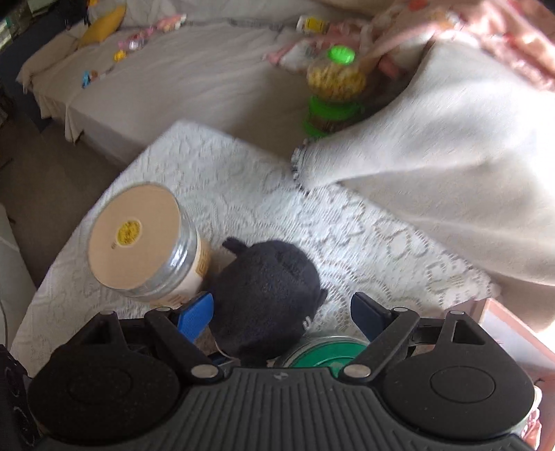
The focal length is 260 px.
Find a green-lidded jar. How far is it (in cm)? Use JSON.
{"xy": [326, 353], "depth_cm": 12.2}
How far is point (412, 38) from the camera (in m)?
0.23
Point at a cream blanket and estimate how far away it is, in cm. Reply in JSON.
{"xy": [433, 173], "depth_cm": 16.0}
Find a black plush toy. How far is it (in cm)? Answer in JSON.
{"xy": [267, 295], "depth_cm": 15.0}
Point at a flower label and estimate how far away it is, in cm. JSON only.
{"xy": [129, 232], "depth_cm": 13.7}
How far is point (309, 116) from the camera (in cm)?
37.7
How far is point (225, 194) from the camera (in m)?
0.27
